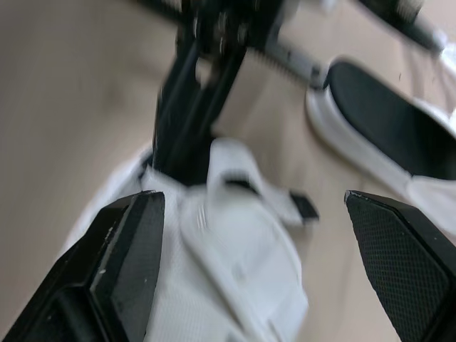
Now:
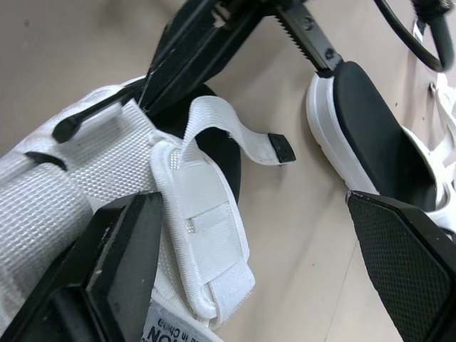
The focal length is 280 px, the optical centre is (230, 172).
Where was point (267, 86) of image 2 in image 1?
[268, 112]
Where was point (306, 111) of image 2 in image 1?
[310, 121]
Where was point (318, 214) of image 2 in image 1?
hidden
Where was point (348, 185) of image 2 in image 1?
[376, 174]
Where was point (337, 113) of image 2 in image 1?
[342, 112]
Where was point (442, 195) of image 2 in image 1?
out of view
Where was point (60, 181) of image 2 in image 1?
hidden
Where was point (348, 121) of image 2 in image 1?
[354, 117]
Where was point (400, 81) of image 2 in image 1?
[396, 53]
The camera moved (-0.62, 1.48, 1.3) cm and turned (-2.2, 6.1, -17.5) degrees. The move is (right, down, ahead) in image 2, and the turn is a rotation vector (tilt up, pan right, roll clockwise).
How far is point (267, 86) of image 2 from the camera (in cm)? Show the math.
In image 1: (268, 112)
Lens distortion: small
Without the rotation = (268, 112) rotated by (2.2, -6.1, 17.5) degrees = (256, 111)
Parallax in y = 111 - 86 = 25 px
Pixels from centre = 111 - 172 = -61 px
Depth = (focal length * move down - pixels from centre * move ahead) / parallax = (280 * 1.48 - (-61) * 1.3) / 25 = (414.4 - (-79.3)) / 25 = 493.7 / 25 = 19.7 cm
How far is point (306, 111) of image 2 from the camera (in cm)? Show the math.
In image 1: (310, 121)
Lens distortion: small
Without the rotation = (310, 121) rotated by (2.2, -6.1, 17.5) degrees = (292, 133)
Parallax in y = 133 - 111 = 22 px
Pixels from centre = 133 - 172 = -39 px
Depth = (focal length * move down - pixels from centre * move ahead) / parallax = (280 * 1.48 - (-39) * 1.3) / 22 = (414.4 - (-50.7)) / 22 = 465.1 / 22 = 21.1 cm
